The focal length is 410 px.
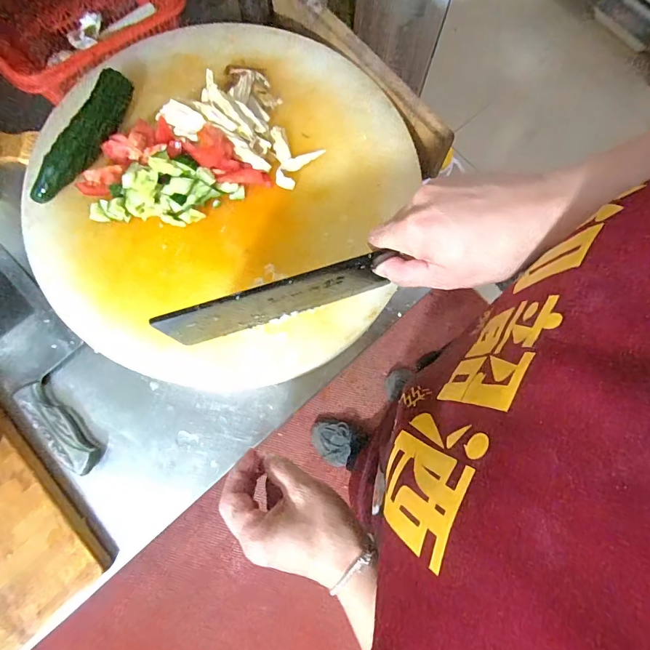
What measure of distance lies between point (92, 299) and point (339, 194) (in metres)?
0.27

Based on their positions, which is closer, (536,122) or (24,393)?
(24,393)

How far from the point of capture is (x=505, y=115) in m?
1.73

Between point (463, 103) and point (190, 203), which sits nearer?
point (190, 203)

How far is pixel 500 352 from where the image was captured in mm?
202

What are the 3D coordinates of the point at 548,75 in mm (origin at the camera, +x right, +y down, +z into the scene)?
(891, -995, 1624)

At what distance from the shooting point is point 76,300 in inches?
15.31

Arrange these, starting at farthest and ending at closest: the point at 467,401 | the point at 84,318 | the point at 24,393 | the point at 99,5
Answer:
the point at 99,5
the point at 24,393
the point at 84,318
the point at 467,401

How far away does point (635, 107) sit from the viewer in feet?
5.11

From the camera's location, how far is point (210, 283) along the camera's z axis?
1.327ft

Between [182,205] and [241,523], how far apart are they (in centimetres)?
30.4

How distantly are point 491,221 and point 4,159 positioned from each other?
56.2cm

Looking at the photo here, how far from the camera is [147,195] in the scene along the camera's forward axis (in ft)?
1.32

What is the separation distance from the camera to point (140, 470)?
1.412 feet

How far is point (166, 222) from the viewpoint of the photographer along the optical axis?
0.42 metres

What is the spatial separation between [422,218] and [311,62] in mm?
325

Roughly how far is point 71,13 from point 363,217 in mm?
466

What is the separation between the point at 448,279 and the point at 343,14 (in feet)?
3.40

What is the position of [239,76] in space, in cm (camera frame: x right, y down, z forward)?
(-9.3, -27.1, 44.4)

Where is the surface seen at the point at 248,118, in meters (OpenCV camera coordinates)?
(-0.079, -0.213, 0.420)

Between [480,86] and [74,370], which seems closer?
[74,370]

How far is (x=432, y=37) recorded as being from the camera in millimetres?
1021

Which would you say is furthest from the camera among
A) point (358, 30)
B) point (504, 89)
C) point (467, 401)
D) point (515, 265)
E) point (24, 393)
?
point (504, 89)
